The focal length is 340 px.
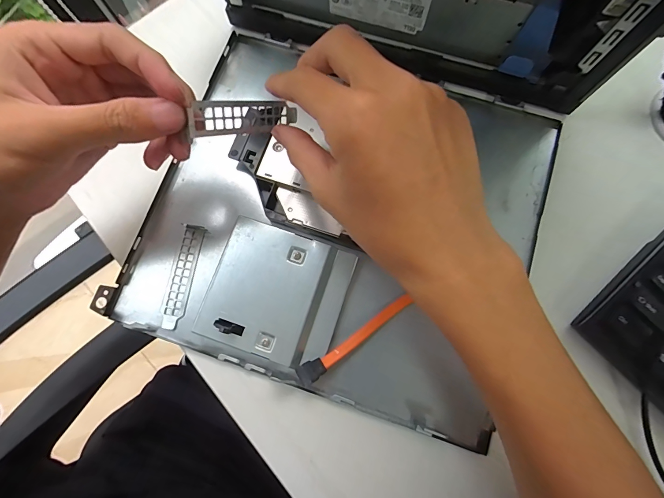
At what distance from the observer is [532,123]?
28.5 cm

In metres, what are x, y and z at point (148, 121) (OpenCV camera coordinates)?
(-0.095, -0.066, 0.174)

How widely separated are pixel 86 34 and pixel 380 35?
0.694 ft

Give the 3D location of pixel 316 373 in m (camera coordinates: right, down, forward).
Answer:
(-0.010, 0.085, 0.229)

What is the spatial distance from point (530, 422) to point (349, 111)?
16.1 centimetres

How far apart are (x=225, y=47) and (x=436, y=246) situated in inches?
10.67

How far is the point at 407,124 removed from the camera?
0.14 m

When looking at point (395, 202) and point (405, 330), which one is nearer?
point (395, 202)

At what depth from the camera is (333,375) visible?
0.25 meters

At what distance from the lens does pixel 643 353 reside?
225 mm

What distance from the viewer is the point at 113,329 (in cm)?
42.6

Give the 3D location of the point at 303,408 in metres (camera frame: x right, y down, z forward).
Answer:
(-0.021, 0.116, 0.244)

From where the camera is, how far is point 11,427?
406mm

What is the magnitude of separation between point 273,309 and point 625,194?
294 millimetres

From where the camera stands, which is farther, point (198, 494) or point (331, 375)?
point (198, 494)

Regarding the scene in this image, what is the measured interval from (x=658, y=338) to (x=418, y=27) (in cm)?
27.9

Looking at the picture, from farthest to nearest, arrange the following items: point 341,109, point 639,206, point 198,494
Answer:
1. point 198,494
2. point 639,206
3. point 341,109

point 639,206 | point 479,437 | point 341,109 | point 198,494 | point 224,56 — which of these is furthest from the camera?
point 198,494

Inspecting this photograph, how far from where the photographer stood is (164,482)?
0.34 metres

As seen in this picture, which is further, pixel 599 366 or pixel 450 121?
pixel 599 366

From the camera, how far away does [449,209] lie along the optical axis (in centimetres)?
15.6

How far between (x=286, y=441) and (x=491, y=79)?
1.069 feet

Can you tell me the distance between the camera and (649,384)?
223 mm
